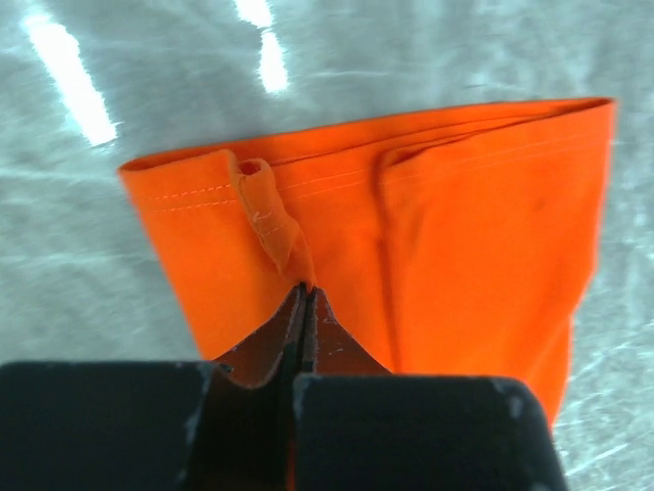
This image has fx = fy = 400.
Where along the depth axis is the surface at column 45, row 98, counting from the camera? Round it.

About 15 cm

What's the z-distance of the surface at column 84, row 233 from the camera? Round it.

About 17 cm

Need depth of the surface at column 448, row 250 from the camera. Round it.

About 21 cm

I need to know if the surface at column 517, row 252 is closer than 30 cm to the camera. Reply YES or NO.

YES

What depth would a depth sensor at the camera report for the surface at column 388, row 219? Round it.

About 19 cm

Find the real distance, not the image one, between the surface at column 388, row 219 and the surface at column 461, row 289. Round it.

About 7 cm

From the camera, how far is the surface at column 461, row 289? Round it.

About 22 cm

At what distance from the camera does the surface at column 103, row 333 appear? Round it.

About 19 cm

